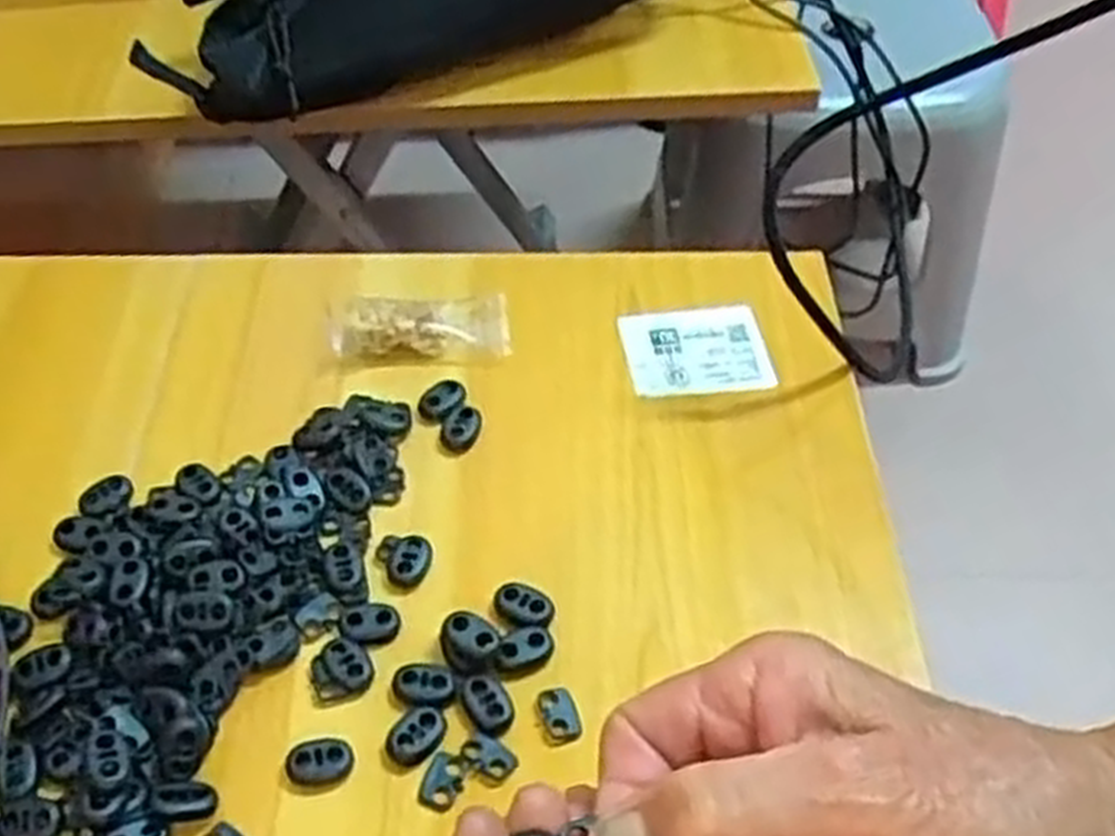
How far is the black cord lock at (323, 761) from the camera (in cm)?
36.9
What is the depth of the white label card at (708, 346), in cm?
48.9
